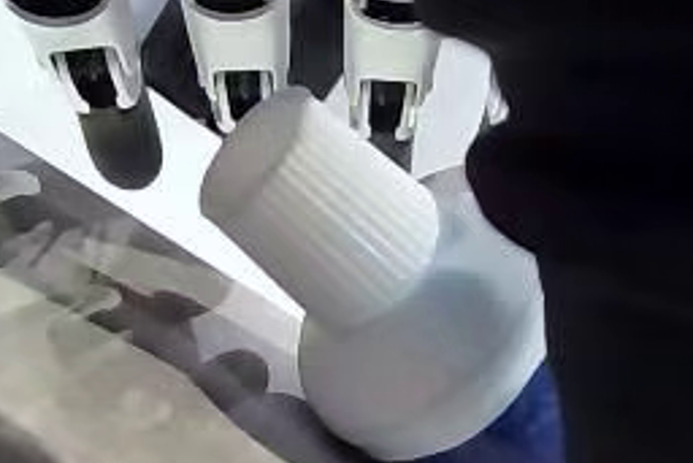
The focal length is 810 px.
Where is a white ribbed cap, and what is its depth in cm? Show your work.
Location: (323, 212)
Edges: (237, 125), (407, 291)
Apparent size = sqrt((407 - 237)**2 + (291 - 125)**2) = 238 px
True size ~ 3.4 cm
Depth = focal length * true size / apparent size = 810 * 3.4 / 238 = 11.6 cm
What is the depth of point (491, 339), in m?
0.113
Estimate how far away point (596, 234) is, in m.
0.054
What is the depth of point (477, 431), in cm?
11.6
